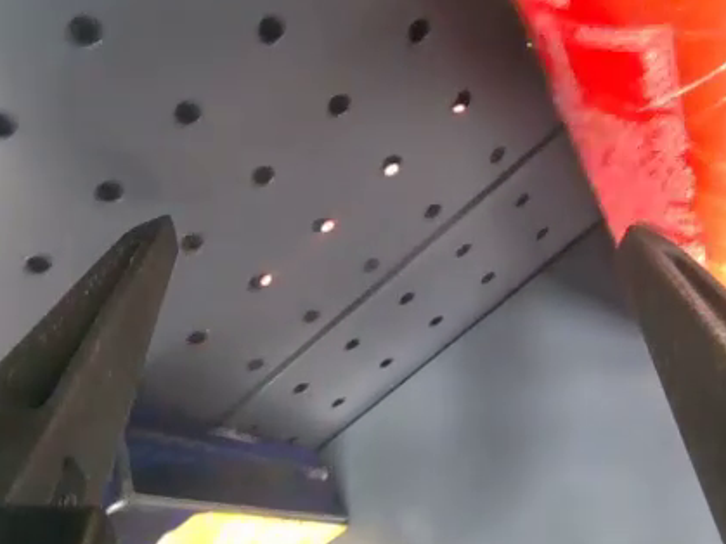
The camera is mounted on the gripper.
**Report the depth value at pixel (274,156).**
About 13.2cm

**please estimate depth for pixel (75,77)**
About 10.3cm

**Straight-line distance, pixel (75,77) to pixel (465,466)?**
About 15.9cm

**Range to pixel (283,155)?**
About 13.2cm

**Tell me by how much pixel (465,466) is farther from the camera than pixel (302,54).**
About 7.1cm

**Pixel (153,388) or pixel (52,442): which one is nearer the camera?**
Pixel (52,442)

